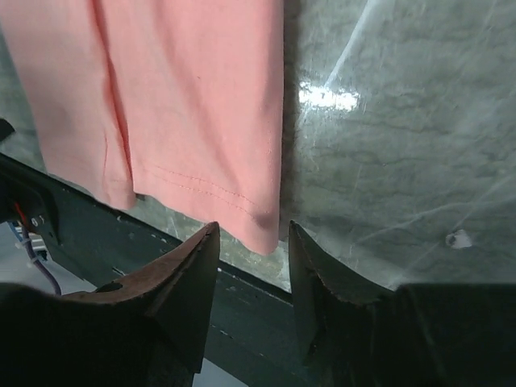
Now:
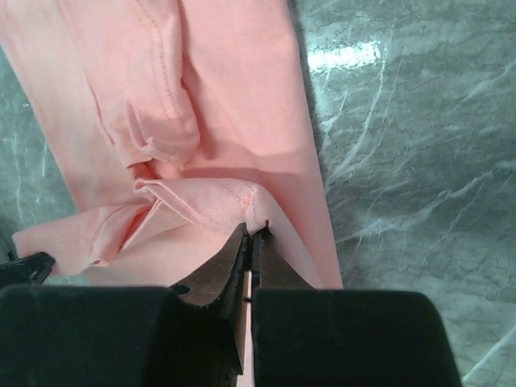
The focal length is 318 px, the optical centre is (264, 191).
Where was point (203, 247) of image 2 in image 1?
out of view
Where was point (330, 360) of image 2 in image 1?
on the gripper
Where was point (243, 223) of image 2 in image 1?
moved
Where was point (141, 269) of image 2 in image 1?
out of view
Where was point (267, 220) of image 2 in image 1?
moved
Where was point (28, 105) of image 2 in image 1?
out of view
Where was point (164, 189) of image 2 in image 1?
out of view
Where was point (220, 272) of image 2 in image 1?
on the gripper
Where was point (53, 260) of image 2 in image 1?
moved
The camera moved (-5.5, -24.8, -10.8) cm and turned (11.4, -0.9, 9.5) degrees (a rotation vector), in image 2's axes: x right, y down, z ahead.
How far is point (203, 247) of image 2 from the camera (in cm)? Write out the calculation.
Same point in image 1: out of view, so can't triangulate
Depth ≈ 21.3 cm
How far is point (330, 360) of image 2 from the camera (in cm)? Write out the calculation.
Same point in image 1: it moves with the camera, so can't triangulate
Depth ≈ 2.9 cm
